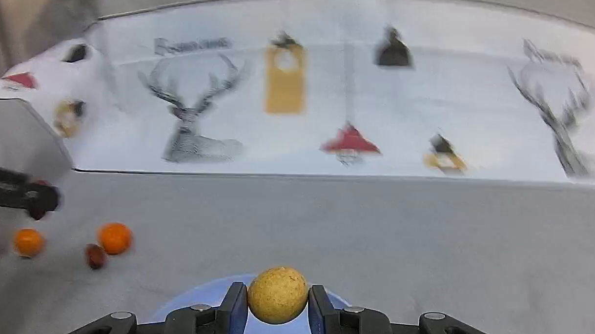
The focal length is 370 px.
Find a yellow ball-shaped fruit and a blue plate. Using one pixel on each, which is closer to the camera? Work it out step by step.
Yellow ball-shaped fruit: pixel (278, 294), depth ≈ 13.6 cm
Blue plate: pixel (204, 295), depth ≈ 31.1 cm
Depths: 13.6 < 31.1
Closer: yellow ball-shaped fruit
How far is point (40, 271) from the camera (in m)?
0.37
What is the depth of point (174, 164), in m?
0.52
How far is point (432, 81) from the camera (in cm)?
49.8
